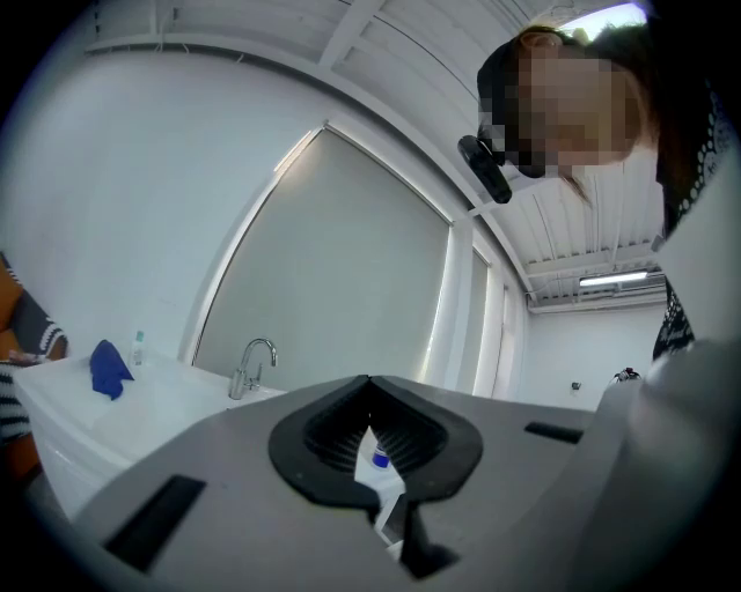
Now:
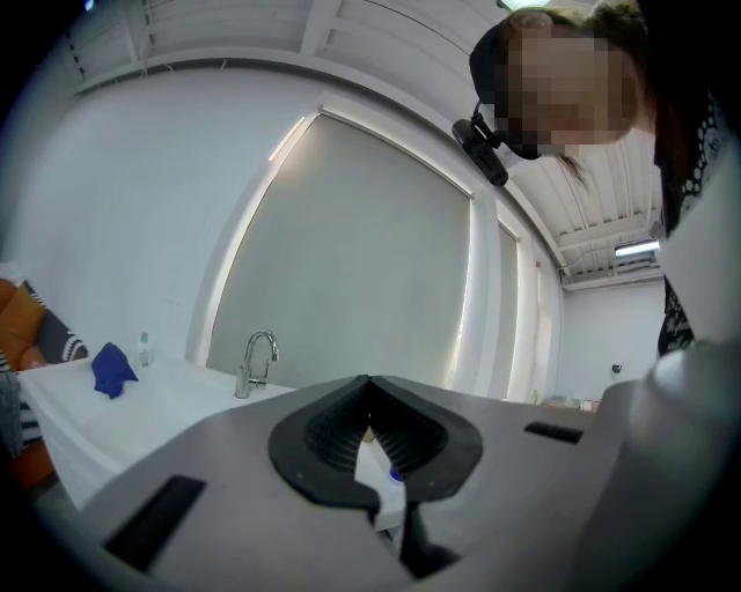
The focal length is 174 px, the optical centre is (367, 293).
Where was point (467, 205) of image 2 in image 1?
[446, 231]
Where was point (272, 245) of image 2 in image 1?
[268, 253]
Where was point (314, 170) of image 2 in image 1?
[313, 184]
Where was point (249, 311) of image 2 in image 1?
[241, 315]
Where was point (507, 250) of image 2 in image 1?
[478, 274]
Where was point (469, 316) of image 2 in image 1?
[439, 331]
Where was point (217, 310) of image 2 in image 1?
[208, 311]
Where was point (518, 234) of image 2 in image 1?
[489, 260]
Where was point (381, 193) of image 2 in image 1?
[372, 214]
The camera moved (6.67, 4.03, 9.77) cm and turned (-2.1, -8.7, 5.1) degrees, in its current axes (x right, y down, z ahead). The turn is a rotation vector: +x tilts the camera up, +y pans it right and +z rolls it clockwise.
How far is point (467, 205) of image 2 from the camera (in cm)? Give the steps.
In image 1: (446, 231)
Lens distortion: too large to triangulate
Depth ≈ 147.9 cm
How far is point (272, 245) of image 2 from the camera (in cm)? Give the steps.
In image 1: (268, 253)
Lens distortion: too large to triangulate
Depth ≈ 78.3 cm
